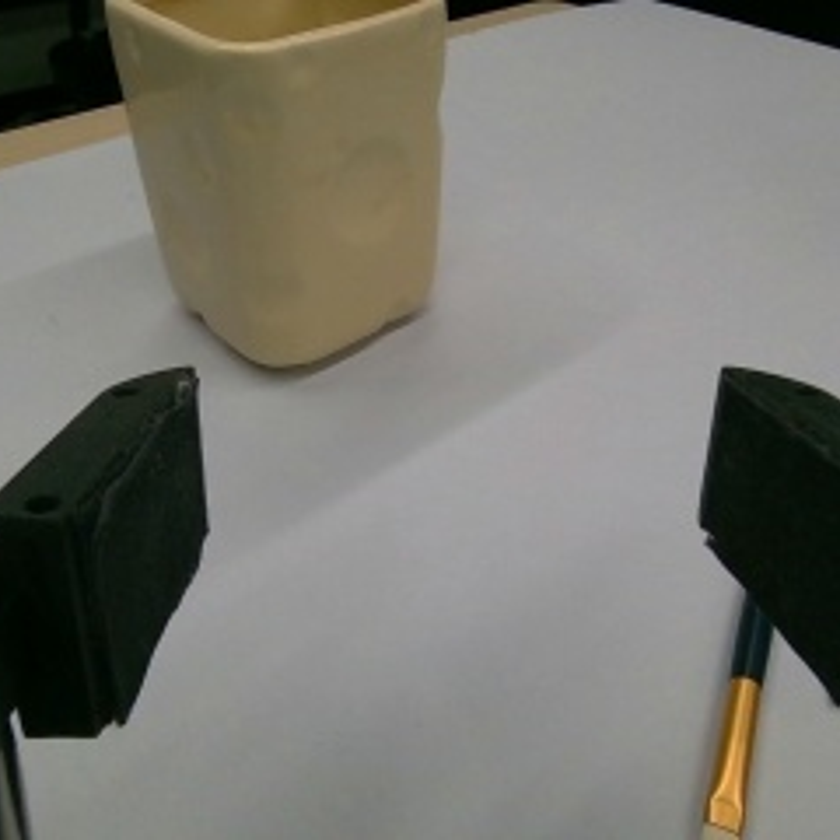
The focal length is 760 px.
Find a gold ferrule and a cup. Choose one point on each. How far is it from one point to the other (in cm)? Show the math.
Gold ferrule: pixel (740, 708), depth ≈ 17.5 cm
Cup: pixel (281, 89), depth ≈ 19.9 cm
Difference across the image ≈ 18.9 cm
Depth difference = 19.9 − 17.5 = 2.4 cm
Straight-line distance = √(difference across the image² + depth difference²) = √(18.9² + 2.4²) = 19.1 cm
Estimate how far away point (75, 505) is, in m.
0.070
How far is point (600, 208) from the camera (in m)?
0.362
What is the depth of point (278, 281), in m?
0.238
